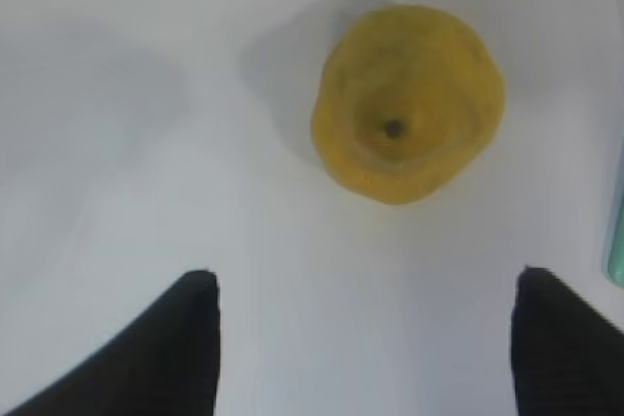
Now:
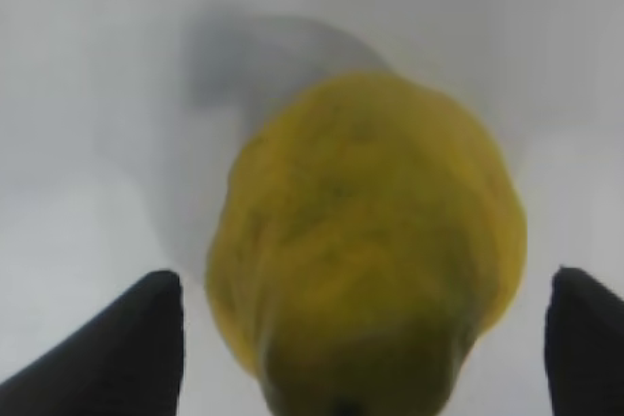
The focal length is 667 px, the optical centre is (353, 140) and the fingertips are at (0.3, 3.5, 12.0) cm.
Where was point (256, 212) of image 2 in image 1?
[338, 68]
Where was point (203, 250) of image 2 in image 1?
[307, 118]
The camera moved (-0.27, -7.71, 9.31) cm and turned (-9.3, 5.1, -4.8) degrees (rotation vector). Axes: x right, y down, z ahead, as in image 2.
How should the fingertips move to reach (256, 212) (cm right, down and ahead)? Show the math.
In image 1: (338, 68)
Lens distortion: small
Without the rotation = (338, 68) rotated by (9.3, -5.1, 4.8) degrees = (288, -49)
Shift in y = -49 - 212 = -261 px
Pixels from centre = -49 - 140 = -189 px
Depth = (focal length · move down - pixels from centre · move ahead) / shift = (667 · (-7.71) - (-189) · 9.31) / (-261) = (-5142.57 - (-1759.59)) / (-261) = -3382.98 / (-261) = 13.0 cm
Right of the camera = (x - centre x) · depth / focal length = (256 - 353) · 13.0 / 667 = -1.9 cm
Down from the camera = (y - centre y) · depth / focal length = (212 - 140) · 13.0 / 667 = 1.4 cm
Offset = (right, down, depth) - fingertips = (-1.9, 1.4, 13.0) - (0.3, 3.5, 12.0) = (-2.2, -2.1, 1.0) cm
Between the fingers? no
